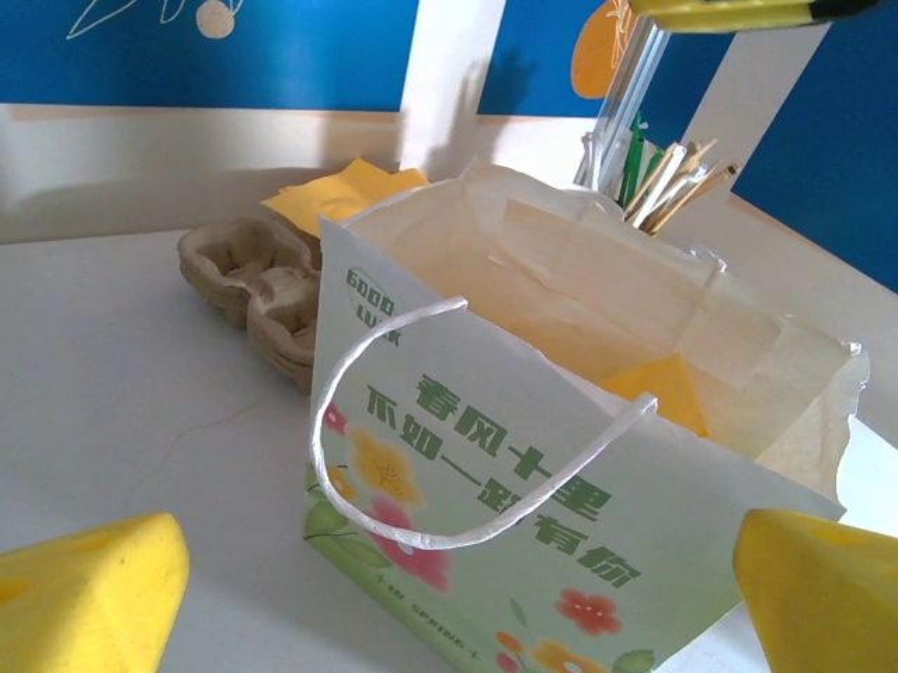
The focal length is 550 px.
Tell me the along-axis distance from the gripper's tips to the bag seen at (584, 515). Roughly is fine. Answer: The bag seen at (584, 515) is 0.09m ahead.
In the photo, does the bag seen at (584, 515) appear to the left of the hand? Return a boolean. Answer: false
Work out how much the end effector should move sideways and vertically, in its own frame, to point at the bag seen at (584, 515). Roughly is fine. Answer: It's 0.05m right and 0.08m down.
